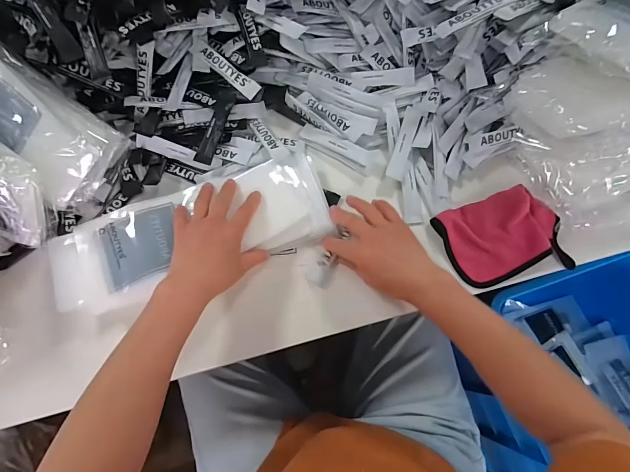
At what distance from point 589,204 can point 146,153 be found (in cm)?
58.9

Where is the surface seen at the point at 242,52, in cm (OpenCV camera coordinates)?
(-10.8, -27.1, 51.1)

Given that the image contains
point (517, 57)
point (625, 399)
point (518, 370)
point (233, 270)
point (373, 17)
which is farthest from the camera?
point (625, 399)

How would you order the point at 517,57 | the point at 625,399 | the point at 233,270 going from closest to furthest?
the point at 233,270 → the point at 517,57 → the point at 625,399

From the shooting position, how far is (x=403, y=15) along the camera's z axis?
509mm

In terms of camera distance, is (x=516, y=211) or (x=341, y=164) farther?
(x=341, y=164)

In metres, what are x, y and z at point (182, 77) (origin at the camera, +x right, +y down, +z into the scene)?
(-0.194, -0.232, 0.505)

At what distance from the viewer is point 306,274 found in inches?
17.72

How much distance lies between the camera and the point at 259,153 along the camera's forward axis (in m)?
0.495

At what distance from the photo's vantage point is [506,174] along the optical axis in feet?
1.635

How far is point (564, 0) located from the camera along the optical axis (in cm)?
41.7

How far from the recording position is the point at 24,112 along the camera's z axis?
0.405 m

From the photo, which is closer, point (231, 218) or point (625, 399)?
point (231, 218)

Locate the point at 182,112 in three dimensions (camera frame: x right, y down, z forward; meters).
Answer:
(-0.197, -0.183, 0.514)

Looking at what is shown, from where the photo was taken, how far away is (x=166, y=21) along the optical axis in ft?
1.518

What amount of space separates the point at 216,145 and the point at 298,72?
0.591 ft

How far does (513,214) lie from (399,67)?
27.1cm

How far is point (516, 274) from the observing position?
1.458 feet

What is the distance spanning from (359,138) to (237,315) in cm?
30.3

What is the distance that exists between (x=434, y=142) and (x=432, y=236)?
5.35 inches

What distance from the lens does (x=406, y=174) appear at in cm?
48.8

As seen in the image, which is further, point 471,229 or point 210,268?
point 471,229

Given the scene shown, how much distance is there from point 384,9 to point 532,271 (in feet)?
1.407
